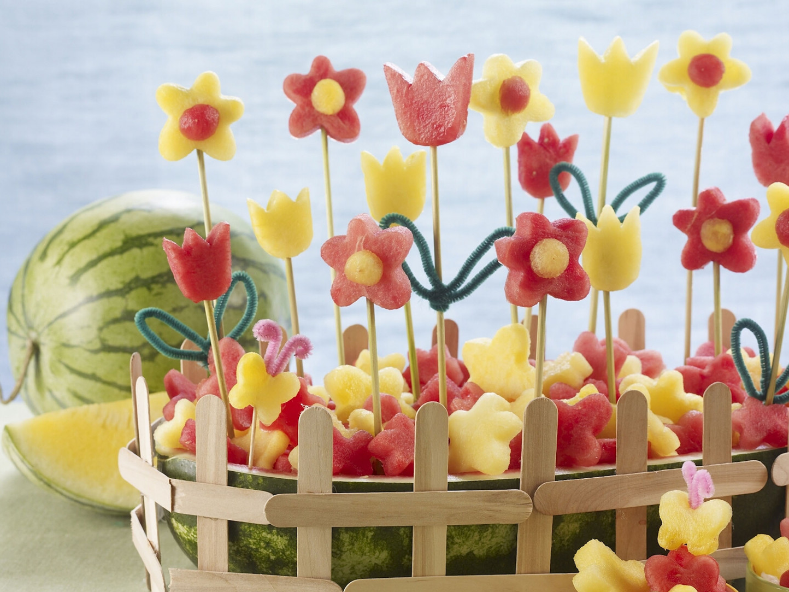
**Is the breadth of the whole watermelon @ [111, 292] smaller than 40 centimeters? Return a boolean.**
true

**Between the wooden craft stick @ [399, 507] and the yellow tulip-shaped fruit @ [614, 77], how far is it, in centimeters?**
Best guess: 31.8 centimeters.

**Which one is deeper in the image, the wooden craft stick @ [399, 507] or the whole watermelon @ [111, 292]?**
I think the whole watermelon.

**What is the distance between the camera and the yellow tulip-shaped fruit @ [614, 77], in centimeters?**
Estimated at 95.6 centimeters.

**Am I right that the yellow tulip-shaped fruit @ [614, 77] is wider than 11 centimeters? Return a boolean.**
false

